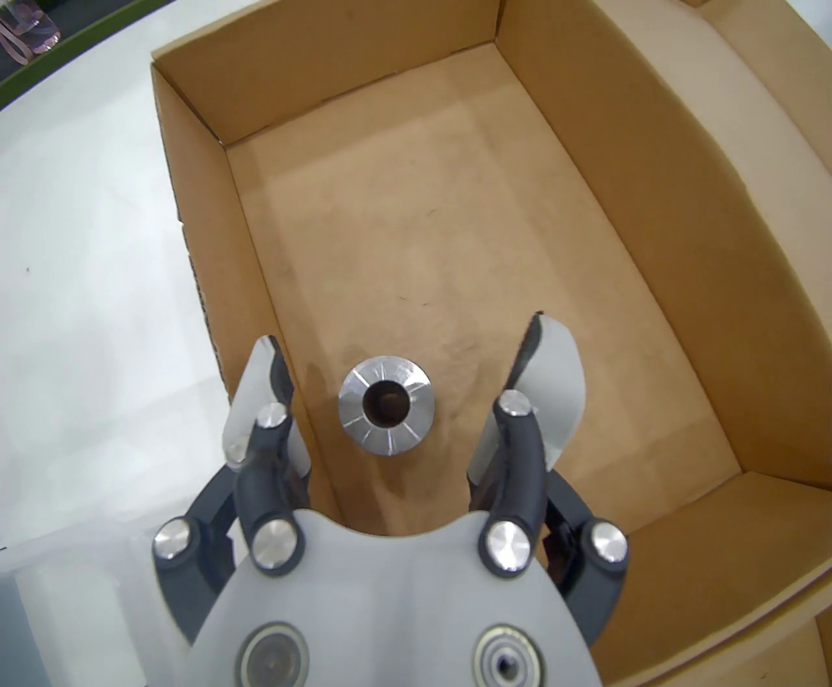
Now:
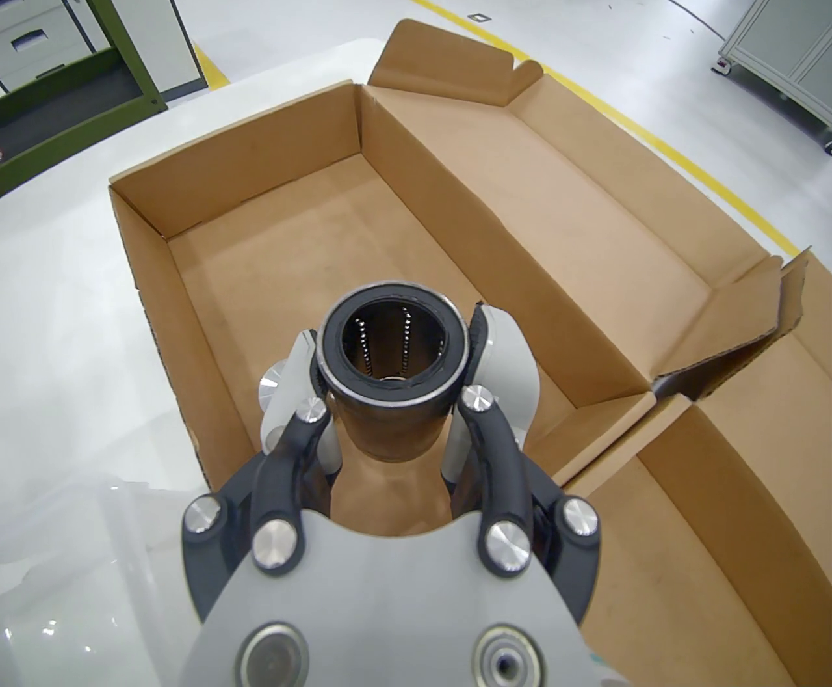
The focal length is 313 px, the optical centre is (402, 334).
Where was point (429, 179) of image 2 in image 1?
[618, 92]
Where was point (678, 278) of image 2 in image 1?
out of view
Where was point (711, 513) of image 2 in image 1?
out of view
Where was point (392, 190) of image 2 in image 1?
[534, 104]
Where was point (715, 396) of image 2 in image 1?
out of view
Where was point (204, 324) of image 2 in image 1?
[267, 269]
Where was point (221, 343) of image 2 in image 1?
[287, 298]
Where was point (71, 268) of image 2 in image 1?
[114, 173]
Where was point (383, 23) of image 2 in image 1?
out of view
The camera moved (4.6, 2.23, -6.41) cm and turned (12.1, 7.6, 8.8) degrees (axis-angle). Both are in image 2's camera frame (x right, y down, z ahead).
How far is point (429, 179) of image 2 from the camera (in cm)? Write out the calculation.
Same point in image 1: (618, 92)
Lens distortion: too large to triangulate
Depth by eye ≈ 23.5 cm
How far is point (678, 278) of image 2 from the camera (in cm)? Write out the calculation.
Same point in image 1: out of view, so can't triangulate
Depth by eye ≈ 24.4 cm
